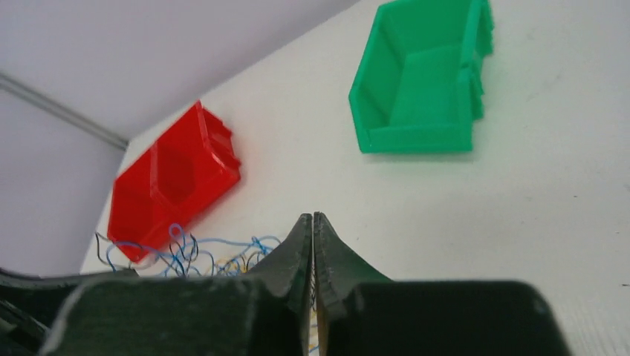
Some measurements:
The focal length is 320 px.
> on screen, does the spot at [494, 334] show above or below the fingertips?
Below.
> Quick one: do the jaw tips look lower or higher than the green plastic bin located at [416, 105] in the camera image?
Lower.
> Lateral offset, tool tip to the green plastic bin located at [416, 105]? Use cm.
12.3 centimeters to the right.
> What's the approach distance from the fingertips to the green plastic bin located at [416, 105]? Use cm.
23.6 centimeters.
